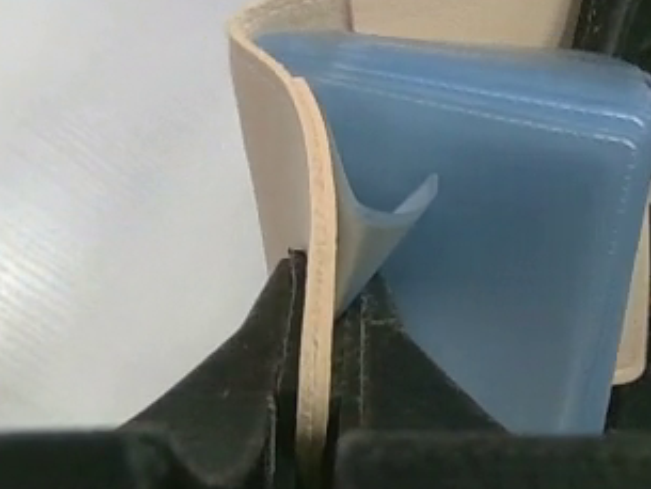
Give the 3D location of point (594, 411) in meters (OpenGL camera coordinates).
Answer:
(0.046, -0.028, -0.142)

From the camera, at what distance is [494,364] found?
0.456ft

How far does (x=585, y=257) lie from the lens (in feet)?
0.416

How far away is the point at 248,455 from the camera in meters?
0.071

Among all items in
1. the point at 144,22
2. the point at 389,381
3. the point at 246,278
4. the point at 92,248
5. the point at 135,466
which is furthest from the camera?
the point at 144,22

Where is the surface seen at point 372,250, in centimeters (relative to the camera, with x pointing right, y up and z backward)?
(0.7, -0.1, -12.1)

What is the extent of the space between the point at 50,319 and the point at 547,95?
29.4cm

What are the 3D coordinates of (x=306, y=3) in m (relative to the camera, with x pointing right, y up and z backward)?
(-0.003, 0.041, -0.139)

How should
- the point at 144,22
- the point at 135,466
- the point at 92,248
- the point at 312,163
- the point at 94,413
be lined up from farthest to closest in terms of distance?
the point at 144,22
the point at 92,248
the point at 94,413
the point at 312,163
the point at 135,466

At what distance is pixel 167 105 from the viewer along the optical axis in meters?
0.446

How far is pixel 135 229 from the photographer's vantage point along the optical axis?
40.6 centimetres

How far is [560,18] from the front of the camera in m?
0.144

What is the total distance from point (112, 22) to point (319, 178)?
375mm

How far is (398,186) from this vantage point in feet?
0.428

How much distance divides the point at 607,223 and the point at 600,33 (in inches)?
1.39

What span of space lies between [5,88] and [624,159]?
1.155 ft

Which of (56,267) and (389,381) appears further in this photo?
(56,267)

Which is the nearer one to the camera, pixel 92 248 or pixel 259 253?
pixel 92 248

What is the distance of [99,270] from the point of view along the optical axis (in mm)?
388

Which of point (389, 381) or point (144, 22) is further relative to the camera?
point (144, 22)

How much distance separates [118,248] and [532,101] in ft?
0.998

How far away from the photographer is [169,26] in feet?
1.542

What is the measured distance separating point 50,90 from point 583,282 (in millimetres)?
346
